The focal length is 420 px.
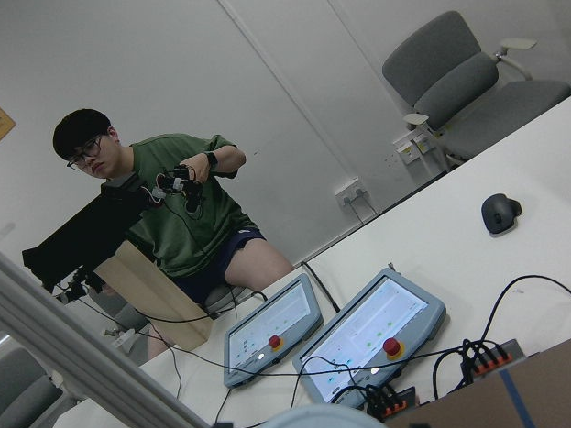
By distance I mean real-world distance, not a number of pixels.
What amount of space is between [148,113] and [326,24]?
3.425 ft

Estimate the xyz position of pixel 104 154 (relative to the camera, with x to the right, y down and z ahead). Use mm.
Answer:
(-669, -221, 1568)

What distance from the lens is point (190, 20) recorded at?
2.090 meters

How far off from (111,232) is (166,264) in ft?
2.391

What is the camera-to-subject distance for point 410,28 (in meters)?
2.096

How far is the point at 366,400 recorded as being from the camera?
2.153 feet

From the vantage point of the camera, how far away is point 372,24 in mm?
2088

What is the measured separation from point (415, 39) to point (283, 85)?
26.90 inches

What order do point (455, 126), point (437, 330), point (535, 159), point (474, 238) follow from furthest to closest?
point (455, 126)
point (535, 159)
point (474, 238)
point (437, 330)

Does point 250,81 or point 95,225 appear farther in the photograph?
point 250,81

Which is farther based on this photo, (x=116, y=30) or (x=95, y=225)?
(x=116, y=30)

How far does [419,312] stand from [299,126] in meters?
1.685

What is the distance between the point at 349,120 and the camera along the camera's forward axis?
7.496 feet

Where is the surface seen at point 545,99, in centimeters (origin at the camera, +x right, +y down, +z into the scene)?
(105.7, -46.6, 171.6)

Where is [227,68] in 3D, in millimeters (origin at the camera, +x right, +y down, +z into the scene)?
(-298, -753, 2182)

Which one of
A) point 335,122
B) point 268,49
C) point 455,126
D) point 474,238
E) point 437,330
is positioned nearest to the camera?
point 437,330

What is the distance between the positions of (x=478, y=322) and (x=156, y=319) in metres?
0.748

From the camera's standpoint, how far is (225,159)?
1.633 meters

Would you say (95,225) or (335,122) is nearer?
(95,225)

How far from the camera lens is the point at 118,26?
2.109 metres

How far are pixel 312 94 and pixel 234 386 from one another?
1.656 meters

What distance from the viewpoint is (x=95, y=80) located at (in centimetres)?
222.0

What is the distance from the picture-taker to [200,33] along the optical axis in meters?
2.115
